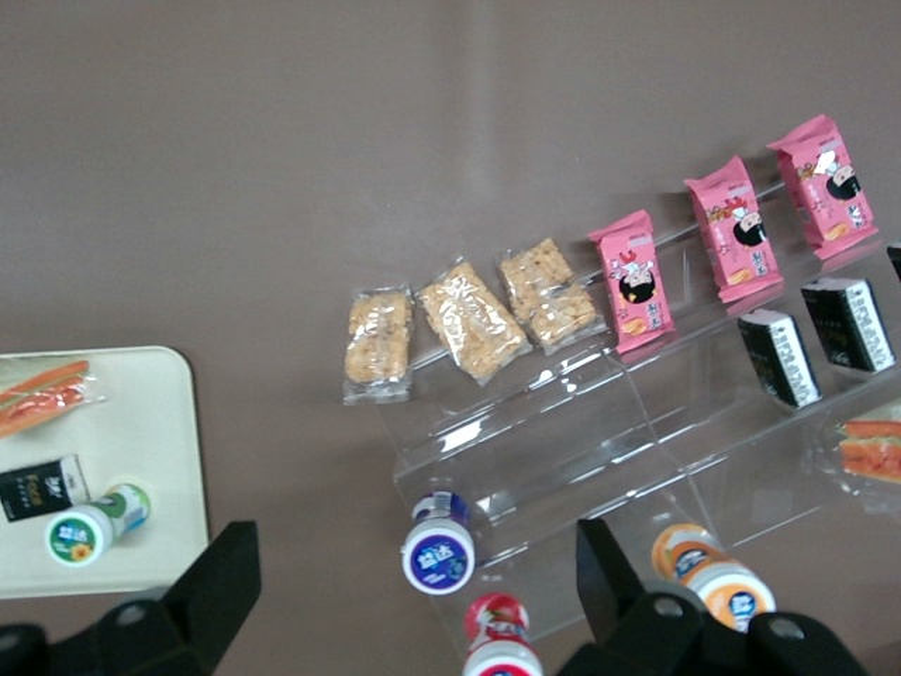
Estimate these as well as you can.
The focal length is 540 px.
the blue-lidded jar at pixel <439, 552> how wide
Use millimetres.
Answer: 53
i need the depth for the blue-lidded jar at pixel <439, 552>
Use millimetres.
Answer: 411
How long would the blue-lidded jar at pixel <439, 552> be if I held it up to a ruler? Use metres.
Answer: 0.088
